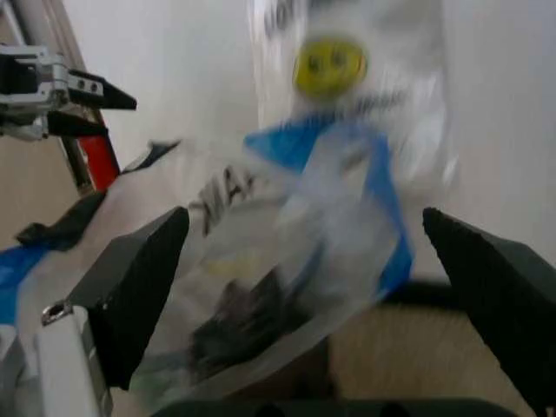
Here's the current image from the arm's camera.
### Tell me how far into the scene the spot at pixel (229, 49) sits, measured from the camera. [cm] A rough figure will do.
The spot at pixel (229, 49) sits about 60 centimetres away.

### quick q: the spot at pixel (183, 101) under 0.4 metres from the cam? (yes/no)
No.

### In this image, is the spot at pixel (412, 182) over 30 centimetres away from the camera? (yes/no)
Yes.

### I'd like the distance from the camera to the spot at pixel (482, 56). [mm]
The spot at pixel (482, 56) sits about 380 millimetres away.

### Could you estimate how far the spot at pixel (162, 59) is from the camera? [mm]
715 millimetres from the camera.

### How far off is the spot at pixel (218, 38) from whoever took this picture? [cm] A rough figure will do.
The depth is 60 centimetres.

